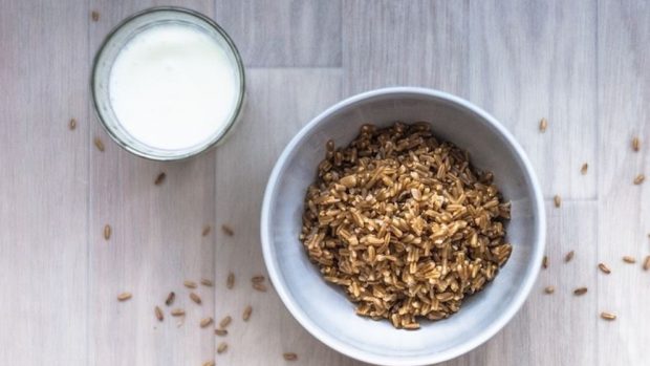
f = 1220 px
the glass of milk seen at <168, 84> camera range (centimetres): 59.6
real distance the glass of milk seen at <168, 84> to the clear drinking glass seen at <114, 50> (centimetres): 3.5
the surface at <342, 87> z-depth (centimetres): 63.2
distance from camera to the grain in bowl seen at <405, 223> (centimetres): 57.8
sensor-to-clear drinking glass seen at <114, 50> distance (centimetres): 60.7
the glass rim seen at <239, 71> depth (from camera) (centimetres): 59.9
